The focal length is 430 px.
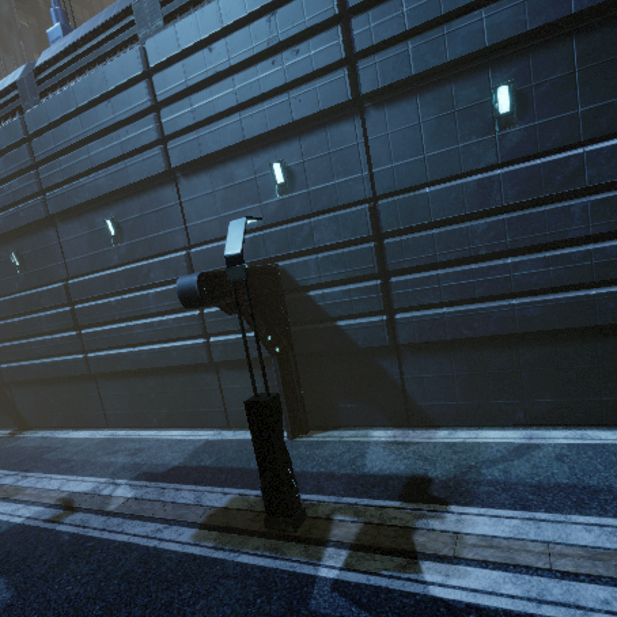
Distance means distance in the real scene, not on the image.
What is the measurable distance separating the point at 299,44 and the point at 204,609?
12.1 m

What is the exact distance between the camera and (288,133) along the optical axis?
38.9 ft

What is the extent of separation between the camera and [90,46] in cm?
1457

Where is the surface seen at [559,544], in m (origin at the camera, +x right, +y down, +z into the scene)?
(3.66, 3.46, 6.20)

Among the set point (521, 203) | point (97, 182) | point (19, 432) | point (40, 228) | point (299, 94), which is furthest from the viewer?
point (19, 432)

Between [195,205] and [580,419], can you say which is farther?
[195,205]

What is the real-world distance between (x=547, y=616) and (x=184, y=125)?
13557 mm

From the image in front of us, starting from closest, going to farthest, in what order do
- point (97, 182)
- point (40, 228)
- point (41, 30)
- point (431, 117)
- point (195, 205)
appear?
1. point (431, 117)
2. point (195, 205)
3. point (97, 182)
4. point (40, 228)
5. point (41, 30)

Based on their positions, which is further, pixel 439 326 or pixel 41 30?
pixel 41 30

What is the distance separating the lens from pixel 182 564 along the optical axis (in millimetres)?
7068

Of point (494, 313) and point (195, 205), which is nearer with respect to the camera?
point (494, 313)

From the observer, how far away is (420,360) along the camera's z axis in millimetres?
11177

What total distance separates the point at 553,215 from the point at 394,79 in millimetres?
4606

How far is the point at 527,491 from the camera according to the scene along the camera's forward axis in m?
7.65

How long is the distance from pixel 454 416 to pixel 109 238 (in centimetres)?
1253

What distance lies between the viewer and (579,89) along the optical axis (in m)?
9.18

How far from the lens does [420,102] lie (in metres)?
10.4

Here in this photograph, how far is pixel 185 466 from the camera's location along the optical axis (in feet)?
37.5

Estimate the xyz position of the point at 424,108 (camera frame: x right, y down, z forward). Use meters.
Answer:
(2.61, -4.48, 10.40)

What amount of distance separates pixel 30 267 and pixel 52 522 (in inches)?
449

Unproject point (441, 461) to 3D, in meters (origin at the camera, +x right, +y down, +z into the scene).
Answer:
(2.88, 3.36, 9.32)

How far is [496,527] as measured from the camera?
6.76 m

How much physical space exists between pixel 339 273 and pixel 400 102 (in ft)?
13.7
